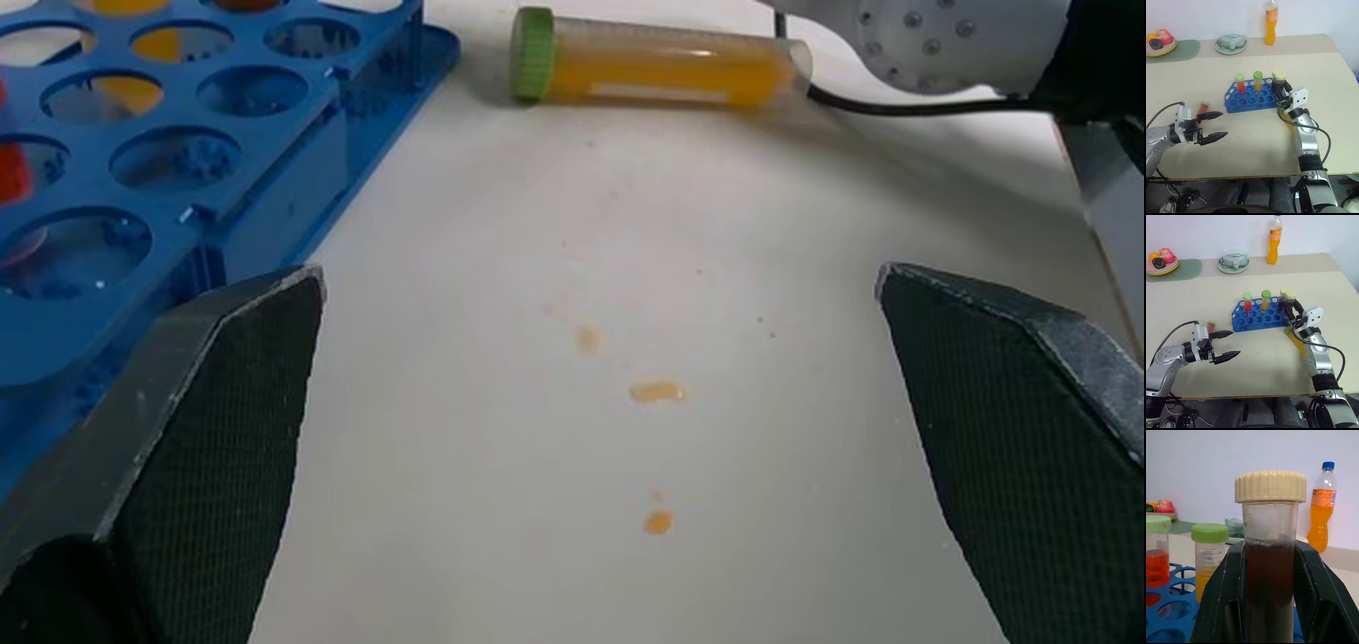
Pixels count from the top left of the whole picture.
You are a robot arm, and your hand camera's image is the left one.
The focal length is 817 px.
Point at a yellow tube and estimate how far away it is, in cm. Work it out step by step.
Position in the image: (661, 69)
Endpoints: (510, 54), (809, 65)
Size in pixels = √((809 - 510)² + (65 - 54)²) = 299 px
True size ≈ 12.1 cm
Distance = focal length × true size / size in pixels = 817 × 12.1 / 299 = 33.1 cm
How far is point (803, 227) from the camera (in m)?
0.270
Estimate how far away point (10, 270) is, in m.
0.166
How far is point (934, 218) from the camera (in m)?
0.283
